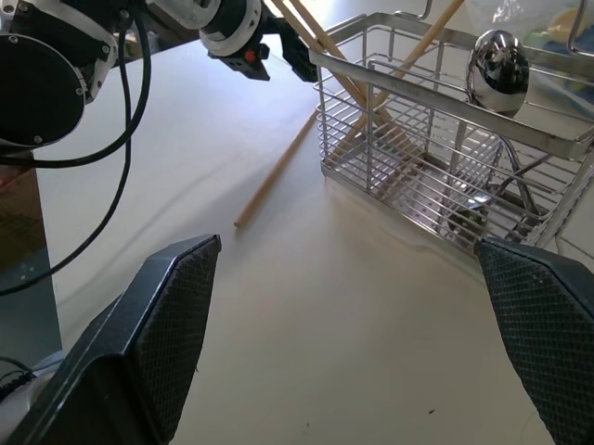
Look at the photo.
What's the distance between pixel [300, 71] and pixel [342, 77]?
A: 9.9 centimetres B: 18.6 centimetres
A
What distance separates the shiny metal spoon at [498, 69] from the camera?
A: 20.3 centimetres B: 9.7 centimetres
A
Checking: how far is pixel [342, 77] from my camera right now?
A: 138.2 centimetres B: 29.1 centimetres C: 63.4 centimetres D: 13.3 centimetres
B
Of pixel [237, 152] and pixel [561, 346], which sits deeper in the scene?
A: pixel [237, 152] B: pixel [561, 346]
A
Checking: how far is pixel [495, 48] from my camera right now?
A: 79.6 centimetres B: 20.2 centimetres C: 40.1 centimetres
B
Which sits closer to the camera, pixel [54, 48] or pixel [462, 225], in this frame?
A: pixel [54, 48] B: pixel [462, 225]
A
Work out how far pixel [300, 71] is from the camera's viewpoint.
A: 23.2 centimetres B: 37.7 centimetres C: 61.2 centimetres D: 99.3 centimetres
B
